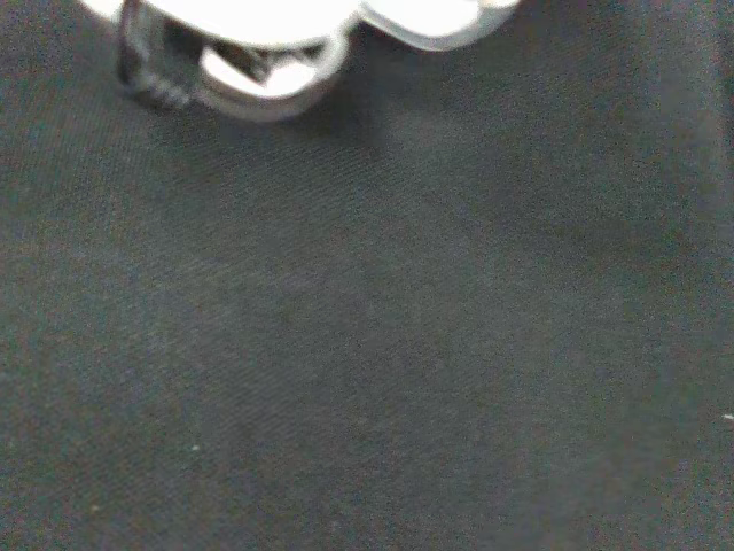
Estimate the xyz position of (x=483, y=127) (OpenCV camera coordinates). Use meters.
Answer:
(0.022, -0.029, 0.137)

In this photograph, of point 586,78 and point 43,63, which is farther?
point 586,78

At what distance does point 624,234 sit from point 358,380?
0.061 metres

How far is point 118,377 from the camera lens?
0.108 meters

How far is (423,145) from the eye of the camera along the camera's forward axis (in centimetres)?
13.3

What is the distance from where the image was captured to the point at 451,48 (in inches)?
5.55

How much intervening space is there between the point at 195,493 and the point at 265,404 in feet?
0.054

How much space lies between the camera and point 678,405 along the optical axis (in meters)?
0.128

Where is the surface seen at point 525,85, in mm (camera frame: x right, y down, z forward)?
(31, -39, 143)

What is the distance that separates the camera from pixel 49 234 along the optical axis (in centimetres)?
11.3

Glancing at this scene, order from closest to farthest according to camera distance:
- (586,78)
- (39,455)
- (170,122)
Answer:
(39,455) → (170,122) → (586,78)

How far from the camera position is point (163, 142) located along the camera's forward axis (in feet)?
0.399

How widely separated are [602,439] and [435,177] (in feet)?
0.182

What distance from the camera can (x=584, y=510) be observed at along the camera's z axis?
0.385 feet

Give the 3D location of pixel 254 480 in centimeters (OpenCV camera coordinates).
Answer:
(-1.8, 3.1, 10.8)

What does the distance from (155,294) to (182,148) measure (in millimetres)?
27

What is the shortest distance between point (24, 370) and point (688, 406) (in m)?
0.112

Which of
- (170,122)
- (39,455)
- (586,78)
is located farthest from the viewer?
(586,78)

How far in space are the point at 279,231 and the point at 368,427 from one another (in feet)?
0.120

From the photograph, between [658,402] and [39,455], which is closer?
[39,455]

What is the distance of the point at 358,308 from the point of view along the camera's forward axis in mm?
120

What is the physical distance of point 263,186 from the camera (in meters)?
0.123
